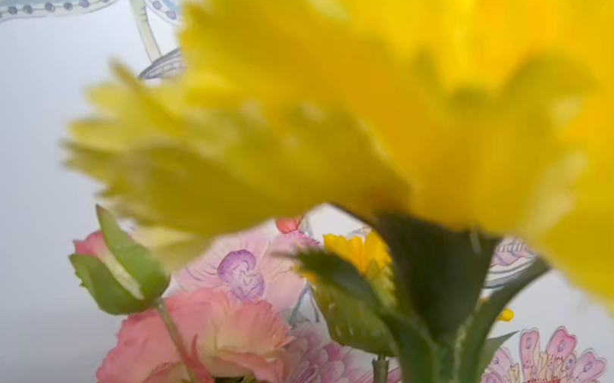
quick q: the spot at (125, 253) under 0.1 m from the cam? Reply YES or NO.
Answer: NO
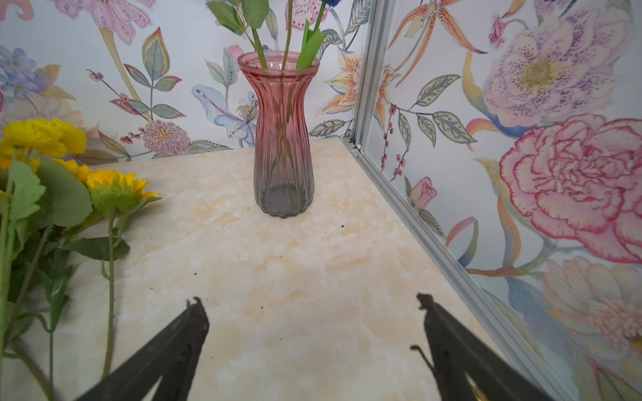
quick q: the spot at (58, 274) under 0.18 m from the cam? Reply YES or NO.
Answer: NO
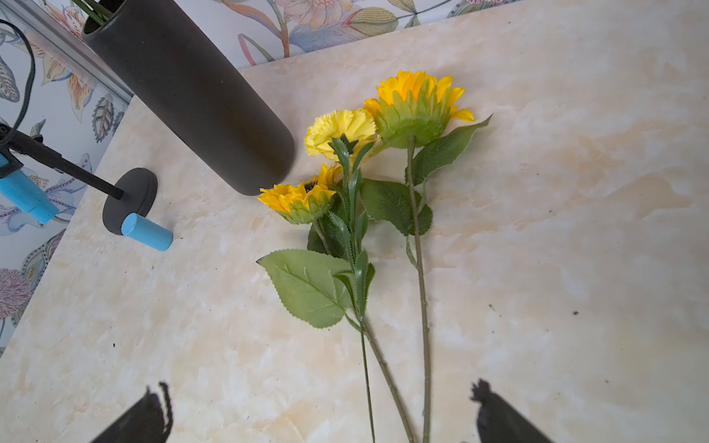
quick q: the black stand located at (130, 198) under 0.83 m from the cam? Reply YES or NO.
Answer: YES
